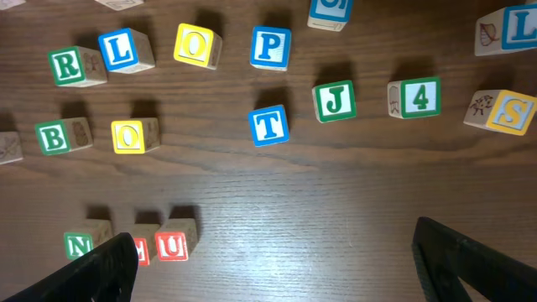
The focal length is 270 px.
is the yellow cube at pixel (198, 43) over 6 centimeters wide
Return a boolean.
False
